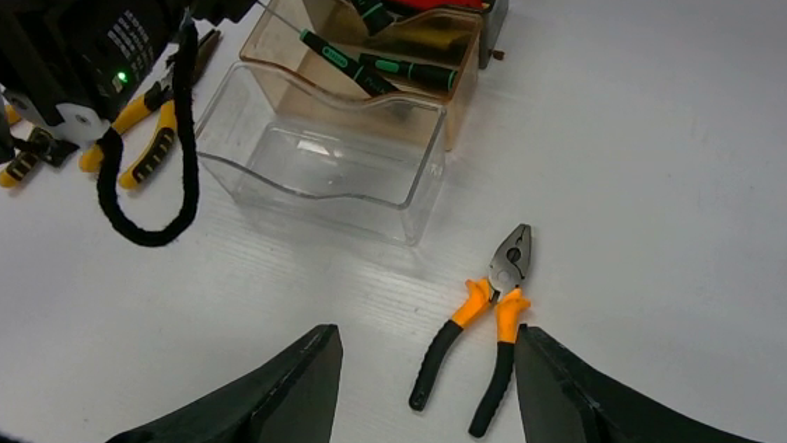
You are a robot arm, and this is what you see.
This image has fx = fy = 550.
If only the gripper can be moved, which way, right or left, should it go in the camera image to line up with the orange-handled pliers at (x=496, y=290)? right
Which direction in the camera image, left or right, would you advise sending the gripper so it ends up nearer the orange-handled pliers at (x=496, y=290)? right
